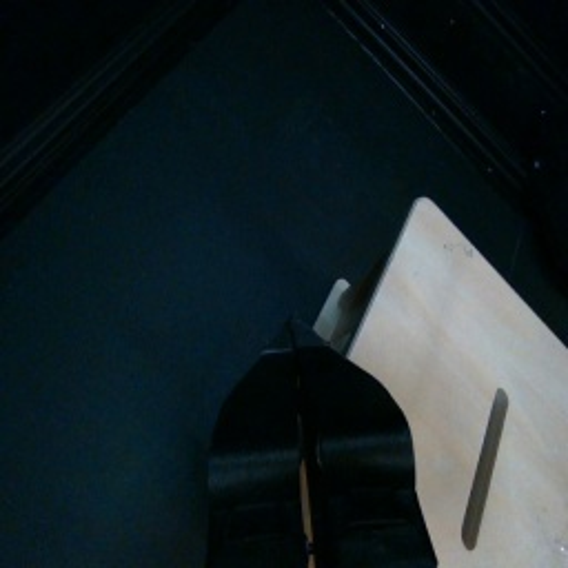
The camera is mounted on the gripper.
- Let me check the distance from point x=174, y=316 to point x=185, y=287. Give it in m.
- 0.017 m
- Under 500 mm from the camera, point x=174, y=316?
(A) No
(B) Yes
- B
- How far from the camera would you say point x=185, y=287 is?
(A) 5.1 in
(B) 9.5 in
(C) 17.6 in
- B
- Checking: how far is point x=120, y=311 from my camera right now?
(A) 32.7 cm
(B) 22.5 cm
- B
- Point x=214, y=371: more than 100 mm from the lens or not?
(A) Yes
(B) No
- A
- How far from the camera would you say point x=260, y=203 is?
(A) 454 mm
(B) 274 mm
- B
